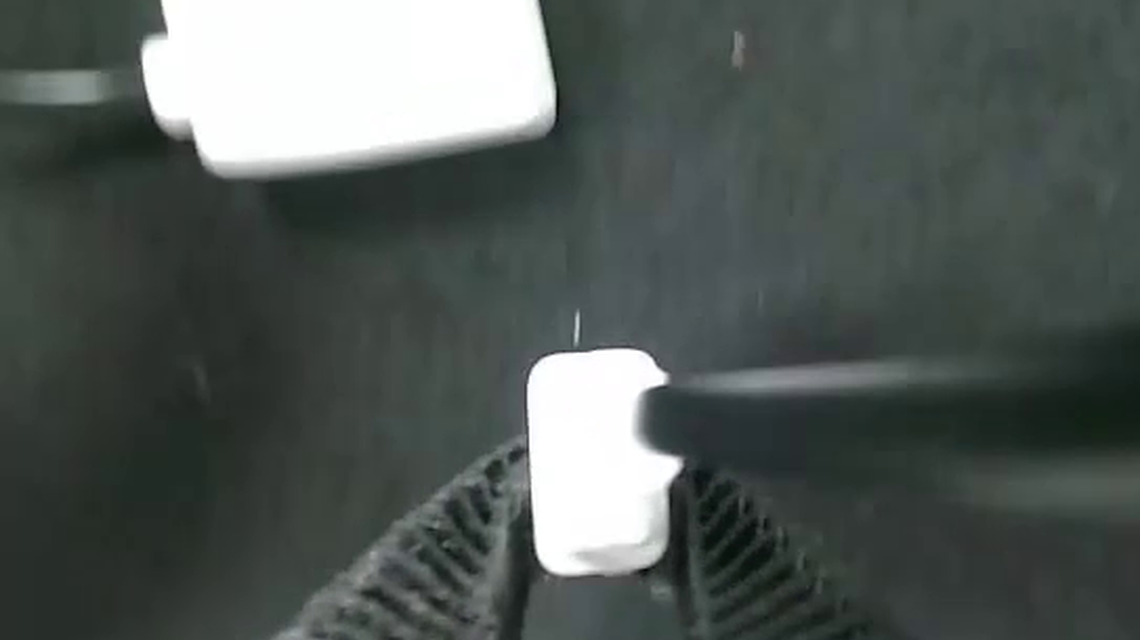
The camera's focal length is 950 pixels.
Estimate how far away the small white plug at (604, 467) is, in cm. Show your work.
Real size: about 2.8 cm
Opposite edges: (600, 351), (609, 575)
Size in pixels = sqrt((609 - 600)^2 + (575 - 351)^2) = 224 px
Distance = focal length * real size / size in pixels = 950 * 2.8 / 224 = 11.9 cm
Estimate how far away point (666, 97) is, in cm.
14.6
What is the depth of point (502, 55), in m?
0.13
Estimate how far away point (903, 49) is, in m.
0.14
